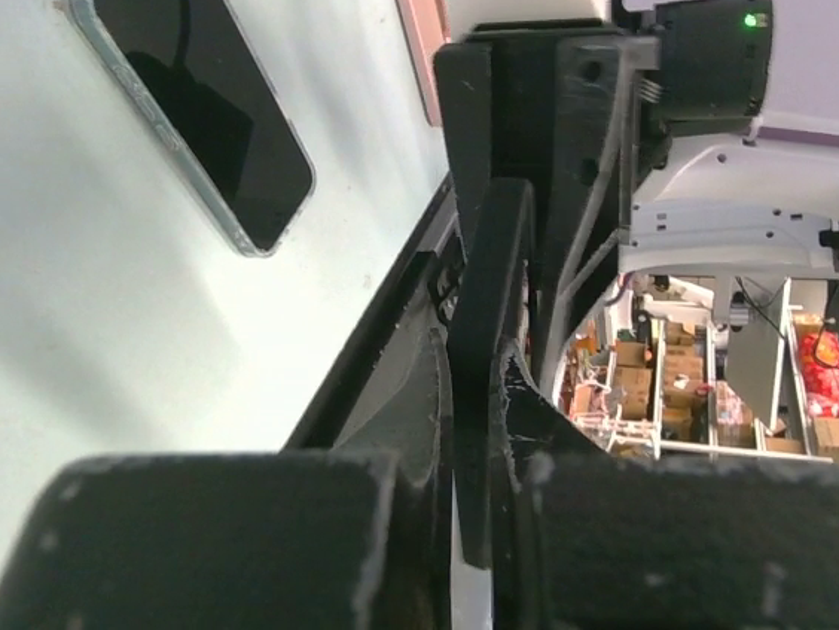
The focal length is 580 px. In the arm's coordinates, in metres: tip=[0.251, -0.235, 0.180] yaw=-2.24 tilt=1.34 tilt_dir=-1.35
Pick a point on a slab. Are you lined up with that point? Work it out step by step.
Slab: pixel (487, 347)
Going straight down, the gripper lands at: (27, 324)
Error right in the picture ≈ -0.018 m (as if seen from straight overhead; perspective puts the point's pixel right of the landing spot)
Error up in the picture ≈ 0.002 m
Picture right, in the arm's axes = (cos(yaw), sin(yaw)) = (cos(-2.24), sin(-2.24)) = (-0.620, -0.784)
Picture up, in the arm's axes = (-sin(yaw), cos(yaw)) = (0.784, -0.620)
Move = error right × picture right + error up × picture up = -0.018 × (-0.620, -0.784) + 0.002 × (0.784, -0.620) = (0.013, 0.013) m
New position = tip + move = (0.251, -0.235) + (0.013, 0.013) = (0.264, -0.222) m
Length of the move = √(0.013² + 0.013²) = 0.018 m
Lined up (within 0.02 m)? 0.018 < 0.02, so yes
